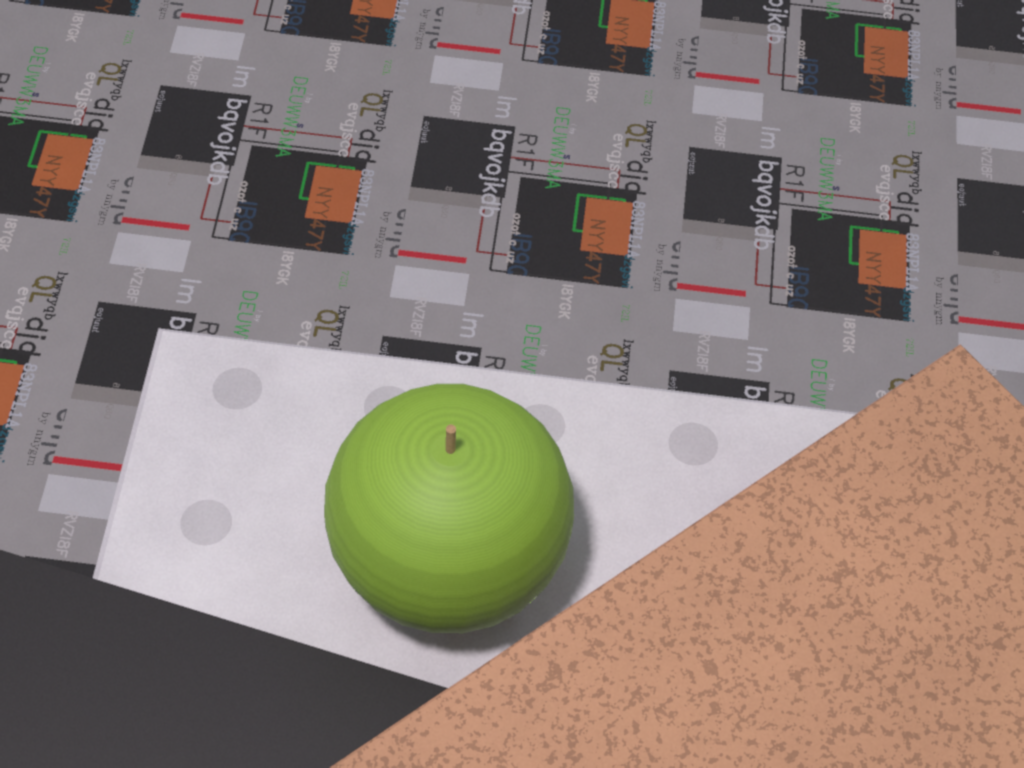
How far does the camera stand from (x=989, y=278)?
1339 mm

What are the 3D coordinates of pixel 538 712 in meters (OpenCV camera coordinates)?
(0.006, 0.073, 0.420)

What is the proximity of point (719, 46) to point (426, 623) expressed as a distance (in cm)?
102.8

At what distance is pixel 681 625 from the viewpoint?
433mm

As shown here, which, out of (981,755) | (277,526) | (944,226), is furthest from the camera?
(944,226)

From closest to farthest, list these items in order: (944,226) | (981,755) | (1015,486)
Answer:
(981,755) < (1015,486) < (944,226)

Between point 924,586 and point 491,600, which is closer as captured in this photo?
point 924,586

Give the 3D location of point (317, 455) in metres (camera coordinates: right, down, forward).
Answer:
(-0.056, 0.020, 0.543)

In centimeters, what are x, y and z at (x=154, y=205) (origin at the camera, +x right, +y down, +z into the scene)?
(-25.3, -12.7, 134.6)

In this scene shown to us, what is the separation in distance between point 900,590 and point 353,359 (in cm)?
19.1

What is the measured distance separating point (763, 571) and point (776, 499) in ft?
0.064

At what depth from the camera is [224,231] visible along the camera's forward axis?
52.59 inches

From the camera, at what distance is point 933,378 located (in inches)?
18.56

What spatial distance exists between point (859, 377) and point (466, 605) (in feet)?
2.794

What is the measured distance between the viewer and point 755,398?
127.8cm

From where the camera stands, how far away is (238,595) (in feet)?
1.701

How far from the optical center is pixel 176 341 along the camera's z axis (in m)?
0.562

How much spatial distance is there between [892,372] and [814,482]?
86.1 cm

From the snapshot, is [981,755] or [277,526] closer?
[981,755]

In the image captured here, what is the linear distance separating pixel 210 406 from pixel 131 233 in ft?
2.657

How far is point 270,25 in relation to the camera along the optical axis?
56.71 inches

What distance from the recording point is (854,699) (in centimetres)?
42.5
